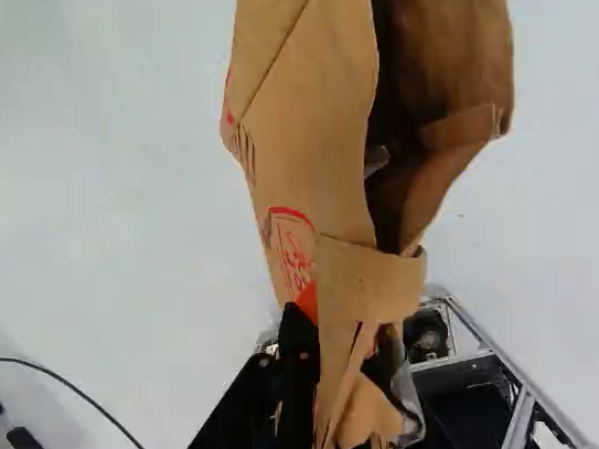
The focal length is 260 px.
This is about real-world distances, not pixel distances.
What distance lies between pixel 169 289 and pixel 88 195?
1.097 ft

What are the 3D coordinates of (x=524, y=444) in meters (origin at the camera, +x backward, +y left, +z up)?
(-0.280, -0.289, -0.281)

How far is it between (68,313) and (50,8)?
837 mm

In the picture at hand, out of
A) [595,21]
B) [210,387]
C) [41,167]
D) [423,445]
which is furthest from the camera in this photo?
[210,387]

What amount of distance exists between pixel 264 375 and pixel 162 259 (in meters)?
0.79

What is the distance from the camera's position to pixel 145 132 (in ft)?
2.38

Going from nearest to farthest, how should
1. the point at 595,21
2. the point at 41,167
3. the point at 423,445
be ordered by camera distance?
the point at 423,445, the point at 595,21, the point at 41,167

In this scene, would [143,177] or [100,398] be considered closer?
[143,177]

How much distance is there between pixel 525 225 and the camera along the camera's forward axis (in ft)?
2.21

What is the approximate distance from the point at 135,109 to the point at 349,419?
83.1cm

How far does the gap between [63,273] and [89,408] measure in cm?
55.7

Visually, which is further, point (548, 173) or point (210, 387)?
point (210, 387)

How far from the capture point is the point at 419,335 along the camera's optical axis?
2.049ft

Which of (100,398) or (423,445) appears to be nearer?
(423,445)

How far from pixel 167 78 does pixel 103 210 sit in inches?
15.63

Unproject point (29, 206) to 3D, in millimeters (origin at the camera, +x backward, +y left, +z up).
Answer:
(-802, 766, 47)

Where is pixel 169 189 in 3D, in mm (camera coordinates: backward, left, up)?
(-753, 347, 91)

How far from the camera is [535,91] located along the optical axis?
0.61 m

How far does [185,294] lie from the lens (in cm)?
82.3

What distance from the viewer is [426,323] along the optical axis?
63.6 centimetres

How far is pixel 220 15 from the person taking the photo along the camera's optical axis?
0.65 m

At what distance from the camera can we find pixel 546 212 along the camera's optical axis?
0.66m

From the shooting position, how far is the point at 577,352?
0.71m
